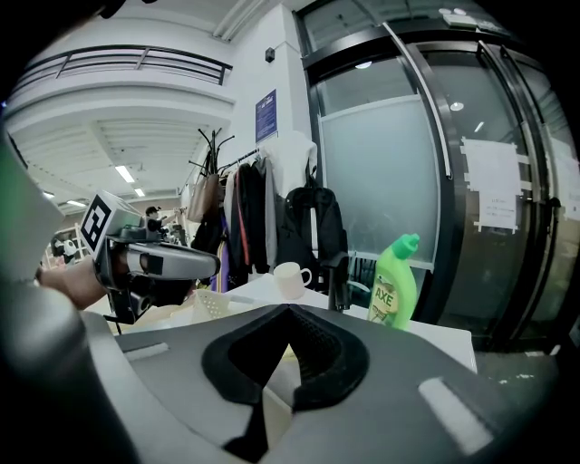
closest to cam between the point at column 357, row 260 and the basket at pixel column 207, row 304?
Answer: the basket at pixel column 207, row 304
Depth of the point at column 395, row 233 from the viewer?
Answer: 863 mm
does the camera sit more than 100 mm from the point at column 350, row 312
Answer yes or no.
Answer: yes
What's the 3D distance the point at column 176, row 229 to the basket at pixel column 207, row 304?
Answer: 5221 mm
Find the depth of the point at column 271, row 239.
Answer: 756 mm
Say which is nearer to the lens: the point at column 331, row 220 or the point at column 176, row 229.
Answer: the point at column 331, row 220
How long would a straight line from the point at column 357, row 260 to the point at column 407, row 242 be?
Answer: 1520 mm
